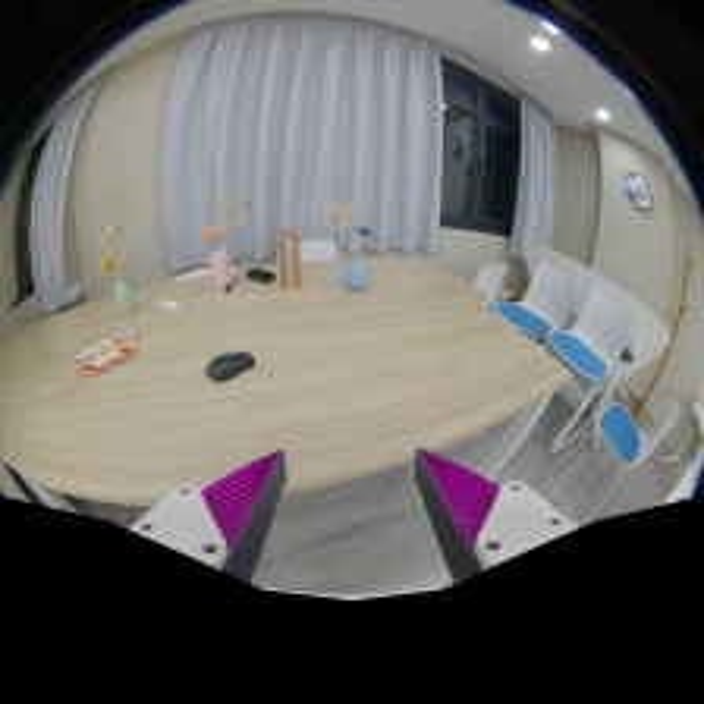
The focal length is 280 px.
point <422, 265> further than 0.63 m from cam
yes

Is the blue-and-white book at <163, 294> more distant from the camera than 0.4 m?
not in this picture

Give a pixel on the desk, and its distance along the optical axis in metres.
<378, 394>, 0.516 m

